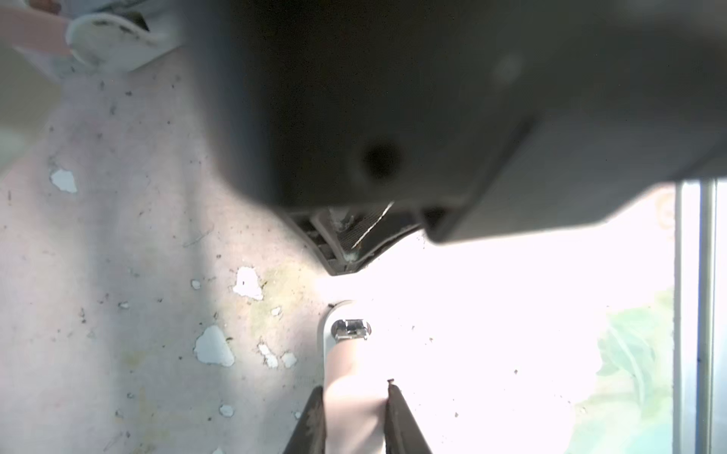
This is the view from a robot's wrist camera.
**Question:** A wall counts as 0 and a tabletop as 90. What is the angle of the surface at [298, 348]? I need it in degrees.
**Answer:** 90

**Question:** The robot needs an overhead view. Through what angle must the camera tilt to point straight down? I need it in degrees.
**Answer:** 5

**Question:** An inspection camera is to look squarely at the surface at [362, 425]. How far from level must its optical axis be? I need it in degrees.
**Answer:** 87

